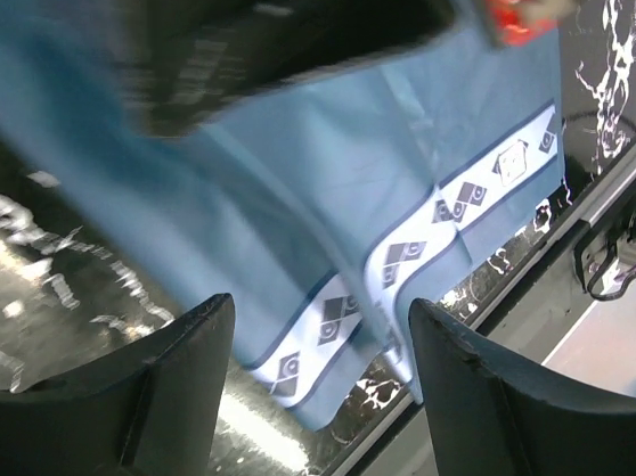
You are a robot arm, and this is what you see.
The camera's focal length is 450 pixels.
[request] How far away from the viewer does the spot at pixel <279, 130> sit? Give it in inches. Format: JSON
[reply] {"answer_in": 8.5}
[request] Need depth of the spot at pixel <526, 265> from the camera. Give it in inches. Format: JSON
[reply] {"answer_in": 16.1}
[request] Estimate how far from the lens the spot at pixel <475, 270> is. Give it in inches. Format: JSON
[reply] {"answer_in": 14.5}
[request] What distance is the spot at pixel <567, 313> from the camera at? Give it in inches. Format: JSON
[reply] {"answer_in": 18.7}
